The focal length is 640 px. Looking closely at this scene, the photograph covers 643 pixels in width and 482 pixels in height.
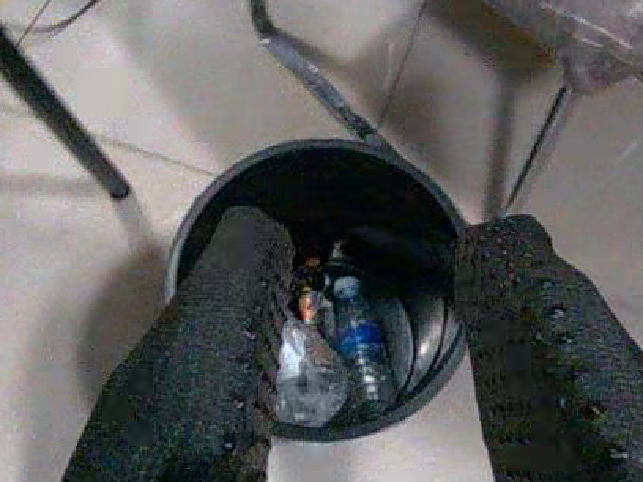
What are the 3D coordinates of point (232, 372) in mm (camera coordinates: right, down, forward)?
(-9, 13, 66)

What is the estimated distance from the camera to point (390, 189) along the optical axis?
56.8 cm

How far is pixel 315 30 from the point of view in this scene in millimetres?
893

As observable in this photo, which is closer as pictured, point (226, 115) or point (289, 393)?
point (289, 393)

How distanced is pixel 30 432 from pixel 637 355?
2.553 feet

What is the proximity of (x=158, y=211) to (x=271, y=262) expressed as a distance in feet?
2.454

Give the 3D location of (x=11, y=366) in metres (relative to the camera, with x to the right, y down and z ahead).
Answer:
(-0.361, 0.145, 0.755)

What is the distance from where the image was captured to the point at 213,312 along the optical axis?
71mm

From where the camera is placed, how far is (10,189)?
0.832 m

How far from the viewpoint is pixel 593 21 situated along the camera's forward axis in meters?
0.391

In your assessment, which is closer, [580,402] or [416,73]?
[580,402]

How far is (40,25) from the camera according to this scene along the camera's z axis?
92.1 centimetres

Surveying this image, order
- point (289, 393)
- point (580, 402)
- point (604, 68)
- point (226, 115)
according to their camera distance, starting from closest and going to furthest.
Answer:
point (580, 402)
point (604, 68)
point (289, 393)
point (226, 115)

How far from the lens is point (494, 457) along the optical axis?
0.292 feet

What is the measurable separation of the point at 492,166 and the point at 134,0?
577 mm

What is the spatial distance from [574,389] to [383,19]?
89.8cm

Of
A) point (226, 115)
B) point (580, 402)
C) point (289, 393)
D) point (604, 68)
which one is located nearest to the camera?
point (580, 402)

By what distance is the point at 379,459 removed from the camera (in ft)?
2.275

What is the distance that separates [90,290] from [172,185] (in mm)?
163

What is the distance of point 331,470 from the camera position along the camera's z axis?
0.692 metres

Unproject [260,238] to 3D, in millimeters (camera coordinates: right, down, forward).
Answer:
(-9, 0, 92)

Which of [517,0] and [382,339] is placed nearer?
[517,0]

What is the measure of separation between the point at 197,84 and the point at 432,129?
0.330 m
